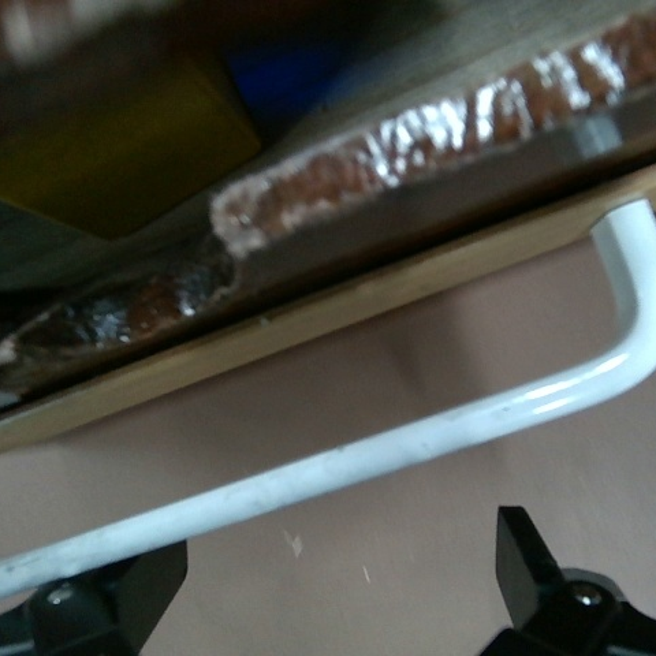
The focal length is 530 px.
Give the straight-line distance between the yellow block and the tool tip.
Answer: 12.4 centimetres.
